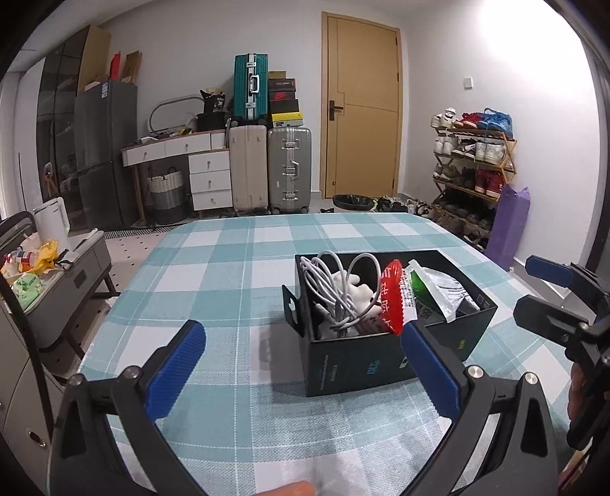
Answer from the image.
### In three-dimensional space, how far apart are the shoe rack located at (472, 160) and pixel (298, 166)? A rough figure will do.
That's roughly 1305 mm.

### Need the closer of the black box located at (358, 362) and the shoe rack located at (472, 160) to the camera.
Going with the black box.

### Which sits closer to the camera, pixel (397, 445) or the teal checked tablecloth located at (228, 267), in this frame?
Pixel (397, 445) sits closer.

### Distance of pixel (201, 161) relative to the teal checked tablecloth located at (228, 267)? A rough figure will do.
I'd say 1645 mm.

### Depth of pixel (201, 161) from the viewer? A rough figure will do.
It's roughly 1639 mm from the lens.

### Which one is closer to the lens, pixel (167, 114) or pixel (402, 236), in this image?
Pixel (402, 236).

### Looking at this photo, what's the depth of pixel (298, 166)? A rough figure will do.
Looks like 1767 mm.

